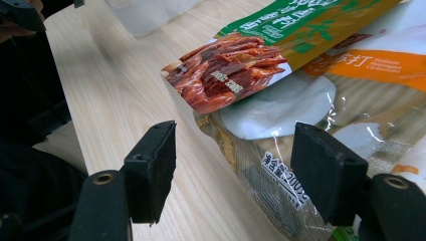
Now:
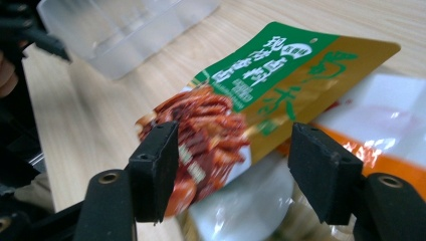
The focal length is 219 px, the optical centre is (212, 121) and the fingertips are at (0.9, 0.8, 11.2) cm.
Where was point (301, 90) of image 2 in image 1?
[335, 21]
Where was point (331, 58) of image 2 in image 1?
out of view
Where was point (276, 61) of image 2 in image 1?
[304, 11]
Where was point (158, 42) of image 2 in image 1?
[183, 3]
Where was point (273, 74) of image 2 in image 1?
[302, 19]
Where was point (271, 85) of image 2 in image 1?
[302, 24]
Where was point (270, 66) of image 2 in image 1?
[298, 14]
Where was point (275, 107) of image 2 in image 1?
[309, 36]
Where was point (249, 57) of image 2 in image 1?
[276, 11]
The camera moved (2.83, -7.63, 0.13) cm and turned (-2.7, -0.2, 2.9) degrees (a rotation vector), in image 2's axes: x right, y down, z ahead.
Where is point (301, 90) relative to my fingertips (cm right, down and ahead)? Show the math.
In image 1: (335, 21)
Lens distortion: small
With the camera's turn undone = (335, 21) rotated by (2.7, 0.2, -2.9) degrees = (333, 2)
Shift in y = 2 - 90 = -88 px
Pixels from centre = 2 - 121 = -119 px
Depth = (focal length × move down - pixels from centre × move ahead) / shift = (219 × (-7.63) - (-119) × 0.13) / (-88) = (-1670.97 - (-15.47)) / (-88) = -1655.5 / (-88) = 18.8 cm
Right of the camera ≈ 7.8 cm
Down from the camera ≈ -2.7 cm
Offset = (right, down, depth) - fingertips = (7.8, -2.7, 18.8) - (0.9, 0.8, 11.2) = (6.9, -3.5, 7.6) cm
Is that point where the fingertips would close? no
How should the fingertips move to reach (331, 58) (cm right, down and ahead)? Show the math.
In image 1: out of view, so can't triangulate
Depth by eye ≈ 19.7 cm
Right of the camera = (x - centre x) × depth / focal length = (331 - 212) × 19.7 / 219 = 10.7 cm
Down from the camera = (y - centre y) × depth / focal length = (58 - 121) × 19.7 / 219 = -5.7 cm
Offset = (right, down, depth) - fingertips = (10.7, -5.7, 19.7) - (0.9, 0.8, 11.2) = (9.8, -6.5, 8.5) cm
Is that point where the fingertips would close? no
